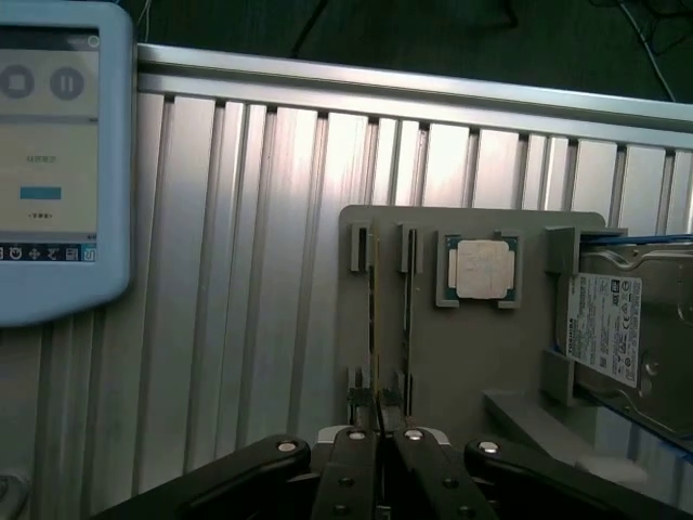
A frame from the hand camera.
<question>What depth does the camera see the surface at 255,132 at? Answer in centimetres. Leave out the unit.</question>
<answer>33.0</answer>
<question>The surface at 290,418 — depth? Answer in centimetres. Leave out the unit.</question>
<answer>33.5</answer>
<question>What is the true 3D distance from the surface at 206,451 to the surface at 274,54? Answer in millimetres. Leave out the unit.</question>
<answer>1073</answer>
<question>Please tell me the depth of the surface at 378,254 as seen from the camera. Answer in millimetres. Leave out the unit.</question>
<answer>322</answer>
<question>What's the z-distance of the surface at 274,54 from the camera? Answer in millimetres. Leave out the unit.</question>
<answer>1135</answer>
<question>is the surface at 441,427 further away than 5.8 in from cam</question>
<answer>yep</answer>
